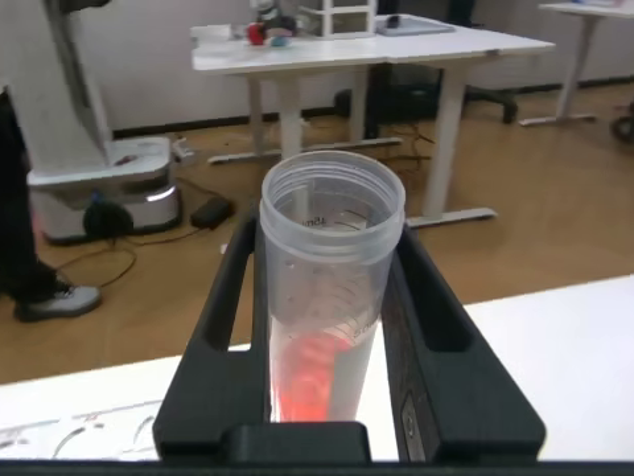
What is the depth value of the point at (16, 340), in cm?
127.1 centimetres

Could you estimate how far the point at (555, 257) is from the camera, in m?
1.666 metres

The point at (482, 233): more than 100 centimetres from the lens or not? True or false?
True

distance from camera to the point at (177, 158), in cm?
249.2 centimetres

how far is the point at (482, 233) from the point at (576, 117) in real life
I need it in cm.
184.8 centimetres

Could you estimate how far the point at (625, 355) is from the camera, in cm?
32.9 centimetres

